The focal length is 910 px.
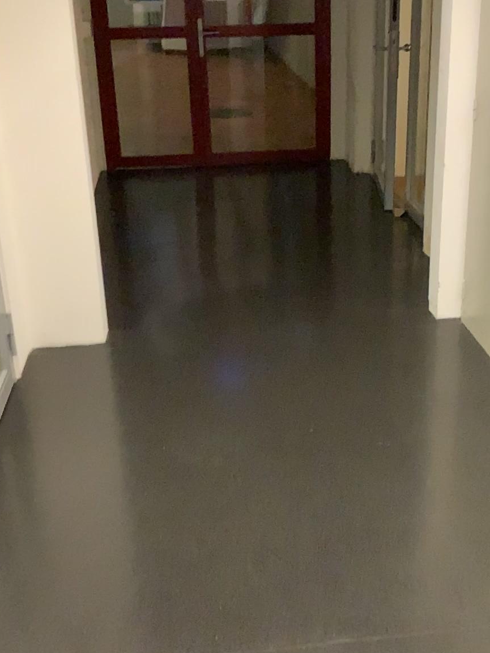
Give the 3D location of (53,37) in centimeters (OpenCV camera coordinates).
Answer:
(-74, -112, 355)

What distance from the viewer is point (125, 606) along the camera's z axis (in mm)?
2386

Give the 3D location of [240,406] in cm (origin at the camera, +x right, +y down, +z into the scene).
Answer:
(-2, 30, 341)

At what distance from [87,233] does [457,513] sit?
205 centimetres

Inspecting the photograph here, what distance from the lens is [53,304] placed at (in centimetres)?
393

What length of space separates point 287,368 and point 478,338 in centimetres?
83

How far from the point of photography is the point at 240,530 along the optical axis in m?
2.69

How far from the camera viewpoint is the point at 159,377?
12.0 feet

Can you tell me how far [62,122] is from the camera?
12.1ft

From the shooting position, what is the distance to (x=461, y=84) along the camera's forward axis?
11.8ft

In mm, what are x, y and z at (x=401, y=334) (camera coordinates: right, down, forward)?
(686, 37, 3928)

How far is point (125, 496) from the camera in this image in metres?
2.88

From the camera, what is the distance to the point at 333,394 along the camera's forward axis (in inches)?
136

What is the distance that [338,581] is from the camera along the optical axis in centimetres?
245
